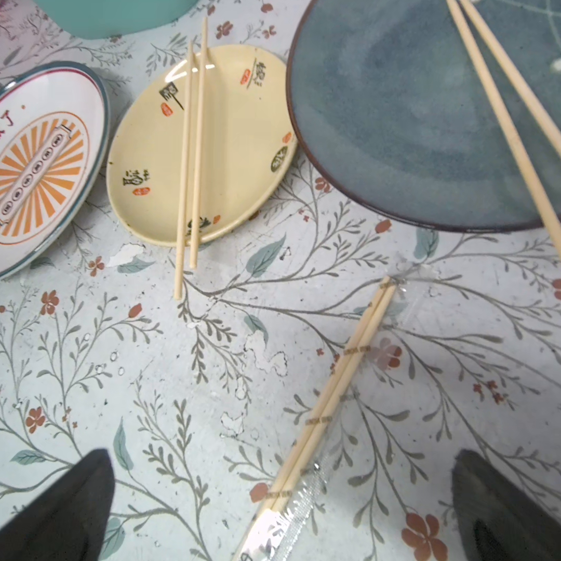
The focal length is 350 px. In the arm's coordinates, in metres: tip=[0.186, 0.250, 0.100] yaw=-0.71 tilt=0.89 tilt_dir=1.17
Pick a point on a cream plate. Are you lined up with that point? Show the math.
Cream plate: at (251, 143)
Spot straight below the gripper: (349, 450)
Offset right in the image ≈ -0.055 m
Offset up in the image ≈ 0.184 m
Image right, in the arm's axes = (cos(yaw), sin(yaw)) = (cos(-0.71), sin(-0.71)) = (0.758, -0.652)
Image up, in the arm's axes = (-sin(yaw), cos(yaw)) = (0.652, 0.758)
Move = offset right × image right + offset up × image up = -0.055 × (0.758, -0.652) + 0.184 × (0.652, 0.758) = (0.078, 0.175) m
New position = tip + move = (0.186, 0.250) + (0.078, 0.175) = (0.264, 0.425) m
Distance to move = √(0.078² + 0.175²) = 0.192 m
Lined up (within 0.02 m)? 0.192 ≥ 0.02, so no
